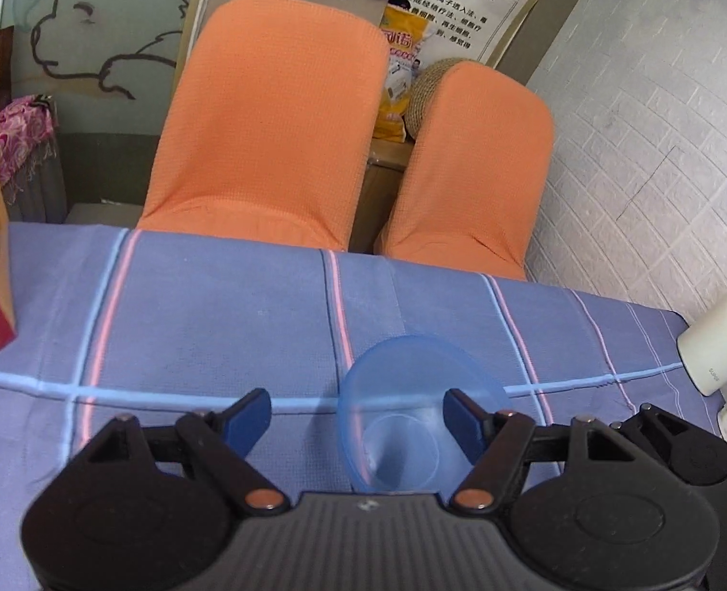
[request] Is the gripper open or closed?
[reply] The gripper is open.
[request] Of the two, the surface at 392,194 and the surface at 192,381, which is closest to the camera? Reply in plain English.
[reply] The surface at 192,381, it seems.
[request] How much farther into the scene does the surface at 234,228 lie than the surface at 422,446? Reply in plain English.
[reply] Approximately 40.0 centimetres.
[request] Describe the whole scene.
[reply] A black gripper is over a table covered with a blue cloth that has pink and light blue lines, and a see-through blue container sits on it. Two chairs with orange covers stand behind the table, with a yellow packet visible between them. A pale brick-patterned wall is on the right.
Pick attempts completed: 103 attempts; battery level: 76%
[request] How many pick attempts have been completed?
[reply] 103 pick attempts have been completed.
[request] Given the surface at 422,222 and the surface at 282,293, return the one farther from the camera. Reply in plain English.
[reply] That would be the surface at 422,222.
[request] How far into the scene is the bowl near 422,411, counting from the camera? Reply in plain English.
[reply] The bowl near 422,411 sits about 19.7 centimetres away.
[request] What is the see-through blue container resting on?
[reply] On the striped blue tablecloth.
